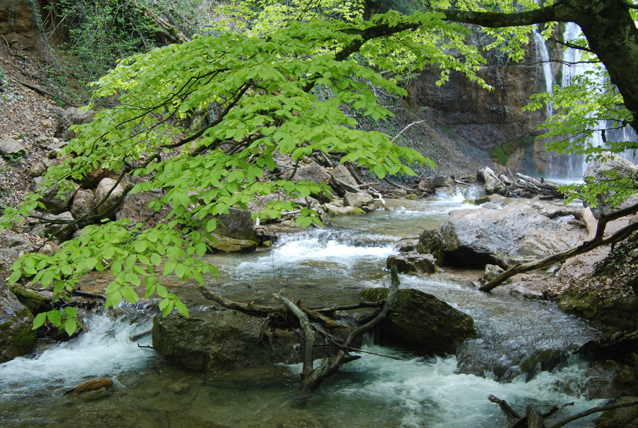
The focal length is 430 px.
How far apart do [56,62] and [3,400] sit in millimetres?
11818

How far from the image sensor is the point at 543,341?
4.82m

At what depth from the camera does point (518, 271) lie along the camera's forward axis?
631cm

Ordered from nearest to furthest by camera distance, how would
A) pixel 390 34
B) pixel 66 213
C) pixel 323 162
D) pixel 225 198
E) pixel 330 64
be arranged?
1. pixel 225 198
2. pixel 330 64
3. pixel 390 34
4. pixel 66 213
5. pixel 323 162

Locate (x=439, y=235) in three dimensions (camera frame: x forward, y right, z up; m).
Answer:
(8.53, 2.41, -0.43)

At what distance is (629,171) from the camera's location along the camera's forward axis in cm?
449

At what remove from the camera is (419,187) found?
1869 cm

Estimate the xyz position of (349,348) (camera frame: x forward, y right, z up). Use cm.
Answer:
(437, 31, -138)

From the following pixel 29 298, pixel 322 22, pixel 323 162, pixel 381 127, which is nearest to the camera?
pixel 322 22

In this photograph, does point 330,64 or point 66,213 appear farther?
point 66,213

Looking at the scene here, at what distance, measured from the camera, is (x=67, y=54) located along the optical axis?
13500 millimetres

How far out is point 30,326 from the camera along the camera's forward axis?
16.7 ft

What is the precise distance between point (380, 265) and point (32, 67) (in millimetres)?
11657

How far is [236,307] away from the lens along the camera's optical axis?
198 inches

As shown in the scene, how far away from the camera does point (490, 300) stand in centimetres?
630

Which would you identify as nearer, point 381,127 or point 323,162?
point 323,162

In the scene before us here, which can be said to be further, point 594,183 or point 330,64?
point 594,183

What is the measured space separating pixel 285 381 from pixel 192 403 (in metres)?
0.94

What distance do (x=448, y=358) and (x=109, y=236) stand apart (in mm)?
3937

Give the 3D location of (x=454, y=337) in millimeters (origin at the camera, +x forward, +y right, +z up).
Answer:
(5062, 1608, -1470)

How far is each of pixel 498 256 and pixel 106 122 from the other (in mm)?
6811

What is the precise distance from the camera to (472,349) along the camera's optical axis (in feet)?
16.1

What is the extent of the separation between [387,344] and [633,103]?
3.59 metres
